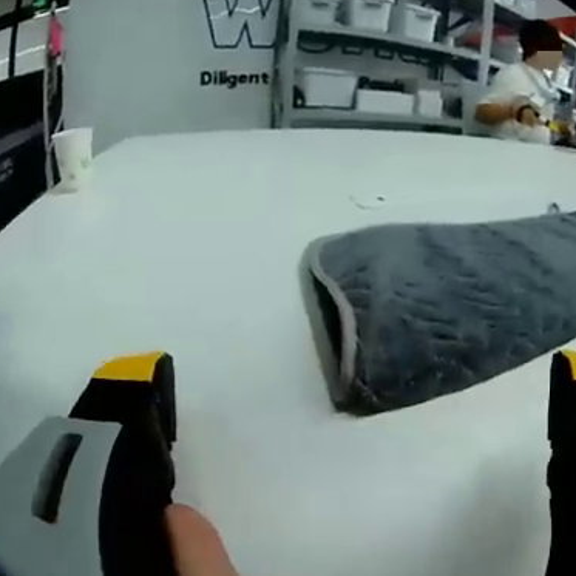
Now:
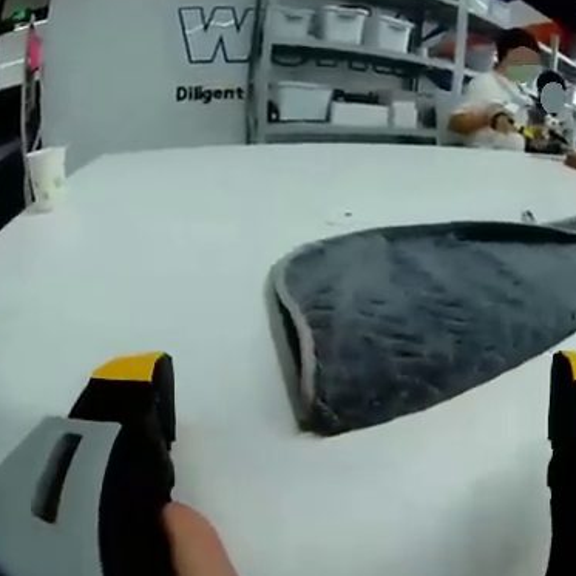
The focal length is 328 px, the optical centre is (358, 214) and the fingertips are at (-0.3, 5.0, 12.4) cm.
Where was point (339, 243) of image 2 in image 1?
[375, 226]
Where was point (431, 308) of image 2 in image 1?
[464, 292]
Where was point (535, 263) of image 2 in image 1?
[563, 253]
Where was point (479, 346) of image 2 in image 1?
[512, 332]
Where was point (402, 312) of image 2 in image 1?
[436, 295]
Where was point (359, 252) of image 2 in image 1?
[393, 235]
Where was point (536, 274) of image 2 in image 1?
[565, 264]
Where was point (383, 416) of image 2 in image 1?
[420, 396]
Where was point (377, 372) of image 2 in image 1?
[413, 354]
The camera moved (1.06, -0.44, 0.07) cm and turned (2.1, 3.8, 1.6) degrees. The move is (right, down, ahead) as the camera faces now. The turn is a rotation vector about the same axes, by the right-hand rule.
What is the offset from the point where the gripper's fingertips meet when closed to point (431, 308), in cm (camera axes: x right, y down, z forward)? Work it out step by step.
Same point in image 1: (464, 292)
Lens distortion: too large to triangulate
Depth ≈ 21.5 cm
Right of the camera ≈ 5.0 cm
Down from the camera ≈ 6.5 cm
From the fingertips = (right, down, depth) − fingertips = (5.0, 6.5, 21.5) − (-0.3, 5.0, 12.4) = (5.3, 1.5, 9.1) cm
Would the fingertips close on that exact spot? no
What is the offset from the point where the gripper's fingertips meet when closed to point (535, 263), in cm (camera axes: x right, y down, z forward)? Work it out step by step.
Same point in image 1: (563, 253)
Lens distortion: too large to triangulate
Depth ≈ 28.8 cm
Right of the camera ≈ 17.4 cm
Down from the camera ≈ 4.9 cm
From the fingertips = (right, down, depth) − fingertips = (17.4, 4.9, 28.8) − (-0.3, 5.0, 12.4) = (17.7, -0.1, 16.4) cm
Would the fingertips close on that exact spot? no
